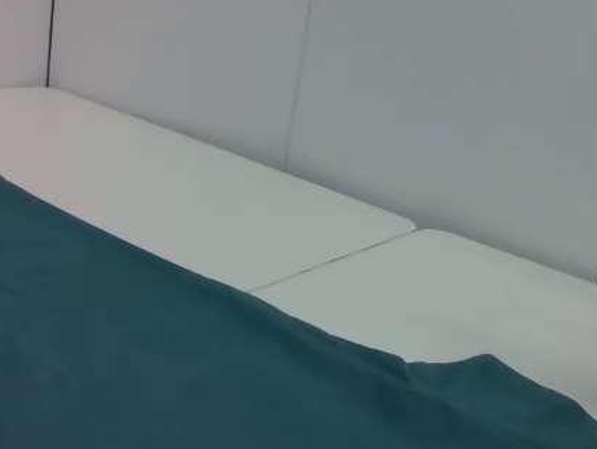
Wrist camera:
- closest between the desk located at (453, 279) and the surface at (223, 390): The surface at (223, 390).
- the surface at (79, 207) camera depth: 74.4 centimetres.
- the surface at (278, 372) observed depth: 52.7 centimetres.
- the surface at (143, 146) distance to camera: 95.6 centimetres.
